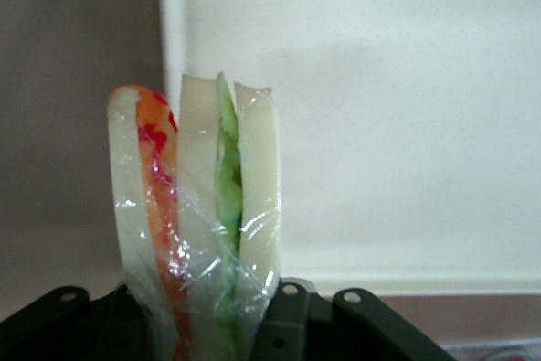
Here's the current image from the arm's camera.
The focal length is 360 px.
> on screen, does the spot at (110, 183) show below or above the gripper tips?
above
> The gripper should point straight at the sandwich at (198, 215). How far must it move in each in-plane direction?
0.1 inches left / 1.8 inches up
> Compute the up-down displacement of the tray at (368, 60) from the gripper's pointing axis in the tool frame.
3.7 inches up
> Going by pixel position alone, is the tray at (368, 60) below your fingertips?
no
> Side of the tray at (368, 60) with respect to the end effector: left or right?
right
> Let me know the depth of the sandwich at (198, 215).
3.7 inches
